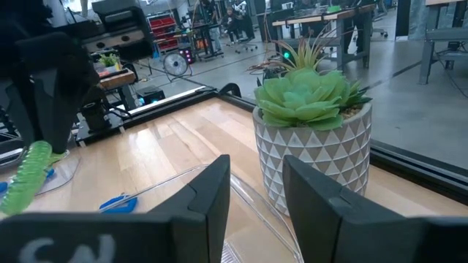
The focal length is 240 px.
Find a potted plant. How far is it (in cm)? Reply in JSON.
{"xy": [312, 110], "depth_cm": 20.8}
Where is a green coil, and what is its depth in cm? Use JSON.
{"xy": [26, 183], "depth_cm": 12.4}
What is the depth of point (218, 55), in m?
4.490
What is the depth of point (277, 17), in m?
3.154
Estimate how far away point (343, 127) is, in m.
0.216
